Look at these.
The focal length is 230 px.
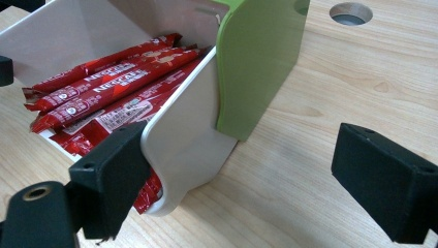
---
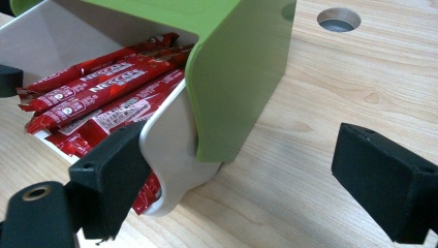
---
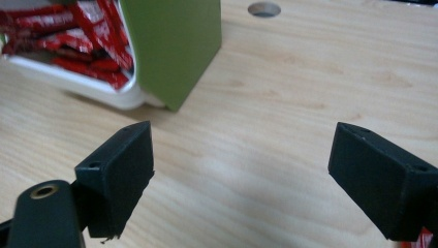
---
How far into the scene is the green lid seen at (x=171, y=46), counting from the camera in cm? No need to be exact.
~18 centimeters
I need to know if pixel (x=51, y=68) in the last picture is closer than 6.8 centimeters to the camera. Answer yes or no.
No
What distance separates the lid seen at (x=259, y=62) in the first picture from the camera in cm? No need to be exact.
~15 centimeters
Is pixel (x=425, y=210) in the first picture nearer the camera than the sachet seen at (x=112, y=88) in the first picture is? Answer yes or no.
Yes
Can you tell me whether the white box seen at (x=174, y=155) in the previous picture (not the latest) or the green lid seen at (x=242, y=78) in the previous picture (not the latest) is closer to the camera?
The white box
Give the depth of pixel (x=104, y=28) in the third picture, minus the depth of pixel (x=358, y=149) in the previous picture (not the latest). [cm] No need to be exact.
8 centimeters
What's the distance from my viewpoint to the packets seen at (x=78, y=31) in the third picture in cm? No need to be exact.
~17 centimeters
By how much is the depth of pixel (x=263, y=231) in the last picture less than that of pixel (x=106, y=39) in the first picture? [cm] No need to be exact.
3 centimeters
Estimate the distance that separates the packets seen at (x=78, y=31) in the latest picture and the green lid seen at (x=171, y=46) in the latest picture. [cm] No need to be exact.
~7 centimeters
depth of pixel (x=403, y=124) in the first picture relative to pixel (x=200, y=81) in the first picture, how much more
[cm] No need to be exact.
~11 centimeters
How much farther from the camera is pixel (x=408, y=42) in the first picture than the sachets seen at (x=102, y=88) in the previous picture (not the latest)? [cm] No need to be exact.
10 centimeters
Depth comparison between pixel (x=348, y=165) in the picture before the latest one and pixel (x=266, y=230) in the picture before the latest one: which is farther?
Pixel (x=266, y=230) in the picture before the latest one
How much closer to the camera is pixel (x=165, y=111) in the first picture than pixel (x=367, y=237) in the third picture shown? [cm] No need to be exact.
7 centimeters
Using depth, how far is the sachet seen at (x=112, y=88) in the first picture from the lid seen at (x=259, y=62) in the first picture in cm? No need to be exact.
~10 centimeters
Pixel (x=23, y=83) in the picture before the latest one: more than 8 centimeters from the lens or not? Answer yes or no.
Yes
